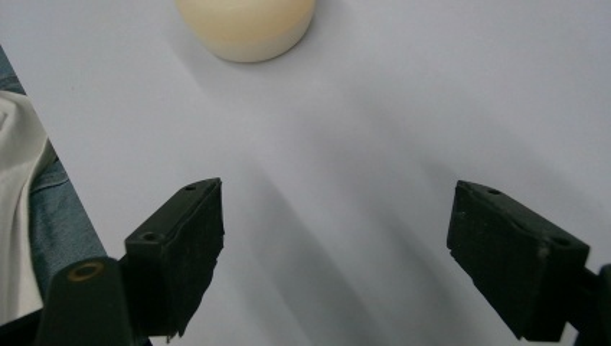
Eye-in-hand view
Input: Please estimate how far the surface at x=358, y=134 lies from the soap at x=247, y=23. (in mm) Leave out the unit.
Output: 67
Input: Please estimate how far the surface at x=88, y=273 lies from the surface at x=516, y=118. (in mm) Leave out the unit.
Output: 155
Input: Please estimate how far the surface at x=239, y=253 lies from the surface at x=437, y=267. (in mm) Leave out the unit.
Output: 77
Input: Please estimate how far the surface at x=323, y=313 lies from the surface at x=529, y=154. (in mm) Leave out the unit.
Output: 103
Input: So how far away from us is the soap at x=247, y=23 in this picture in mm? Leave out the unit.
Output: 132
